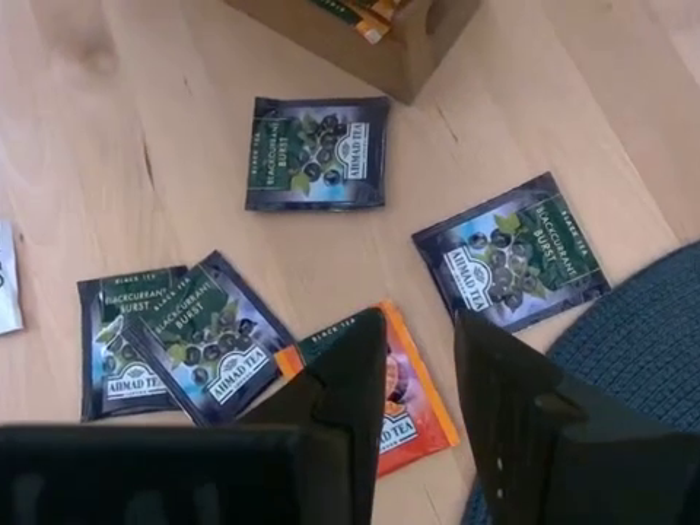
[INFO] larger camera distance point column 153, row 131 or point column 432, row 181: point column 153, row 131
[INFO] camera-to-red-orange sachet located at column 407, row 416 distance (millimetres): 225
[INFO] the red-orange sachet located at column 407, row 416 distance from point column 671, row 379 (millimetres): 122
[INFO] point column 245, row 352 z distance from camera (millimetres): 245
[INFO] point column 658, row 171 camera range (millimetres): 226
